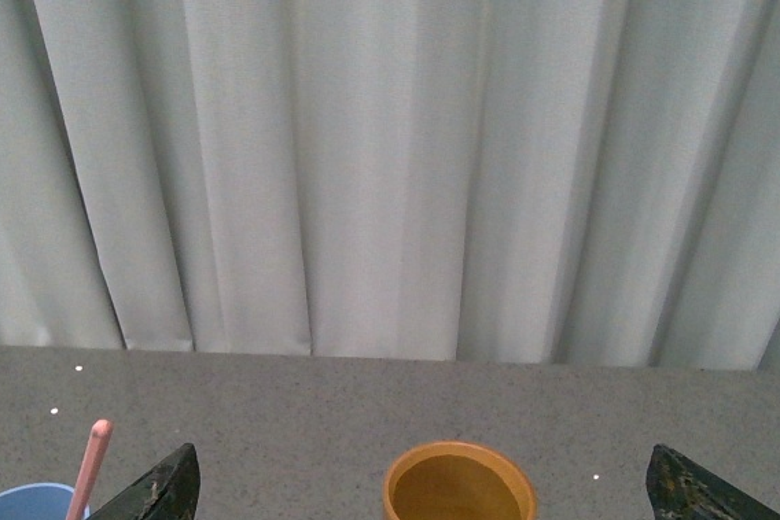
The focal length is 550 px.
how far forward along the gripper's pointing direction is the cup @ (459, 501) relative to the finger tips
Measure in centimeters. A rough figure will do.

17 cm.

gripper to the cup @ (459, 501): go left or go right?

Right.

